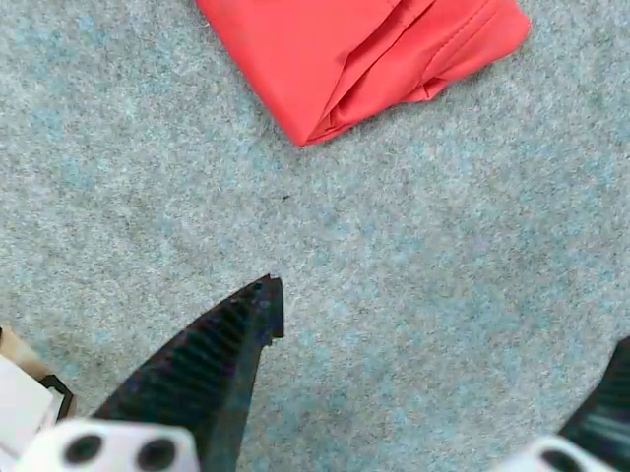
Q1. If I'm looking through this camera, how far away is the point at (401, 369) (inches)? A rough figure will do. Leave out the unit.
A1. 12

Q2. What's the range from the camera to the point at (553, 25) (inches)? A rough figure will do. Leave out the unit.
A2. 9

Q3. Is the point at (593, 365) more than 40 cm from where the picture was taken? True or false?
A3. false

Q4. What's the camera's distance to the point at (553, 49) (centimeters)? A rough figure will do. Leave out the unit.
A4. 24

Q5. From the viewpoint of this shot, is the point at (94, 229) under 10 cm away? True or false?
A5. false

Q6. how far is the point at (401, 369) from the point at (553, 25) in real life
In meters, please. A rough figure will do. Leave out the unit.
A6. 0.22

